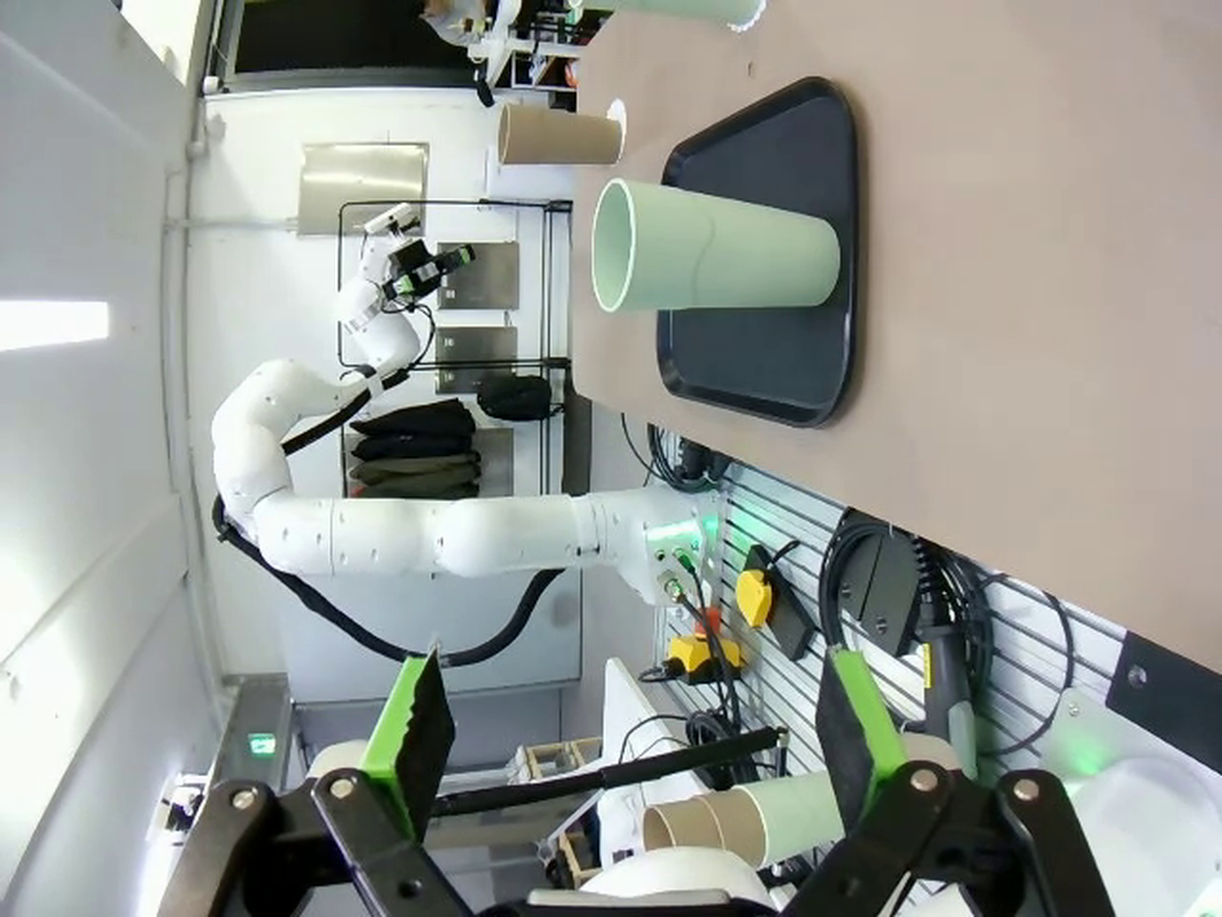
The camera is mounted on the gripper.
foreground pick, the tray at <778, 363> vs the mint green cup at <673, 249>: mint green cup
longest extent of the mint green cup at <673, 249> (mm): 174
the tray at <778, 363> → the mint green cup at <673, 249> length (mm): 176
